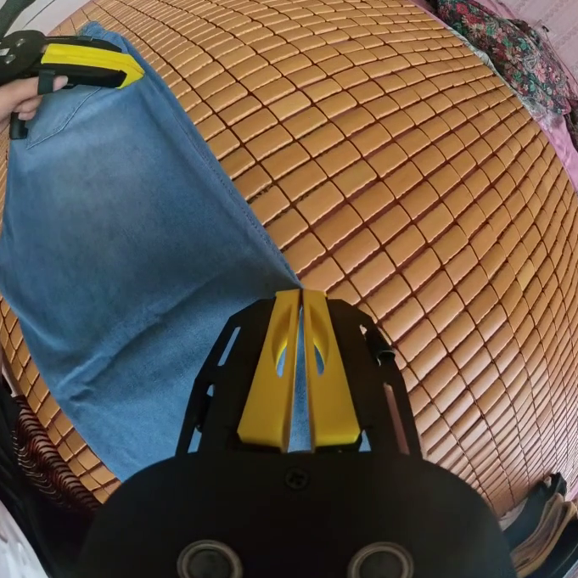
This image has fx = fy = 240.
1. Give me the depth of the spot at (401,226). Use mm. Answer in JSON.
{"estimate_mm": 187}
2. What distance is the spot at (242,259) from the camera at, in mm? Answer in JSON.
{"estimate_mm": 176}
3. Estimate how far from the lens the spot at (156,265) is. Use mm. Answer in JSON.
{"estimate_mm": 174}
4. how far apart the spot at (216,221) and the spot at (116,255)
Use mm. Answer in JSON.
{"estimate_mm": 94}
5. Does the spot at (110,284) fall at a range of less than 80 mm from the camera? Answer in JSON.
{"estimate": false}
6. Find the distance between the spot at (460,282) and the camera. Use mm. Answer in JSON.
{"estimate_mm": 187}
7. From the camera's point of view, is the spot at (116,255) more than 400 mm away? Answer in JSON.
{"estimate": false}
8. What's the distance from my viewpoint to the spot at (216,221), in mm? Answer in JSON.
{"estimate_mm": 176}
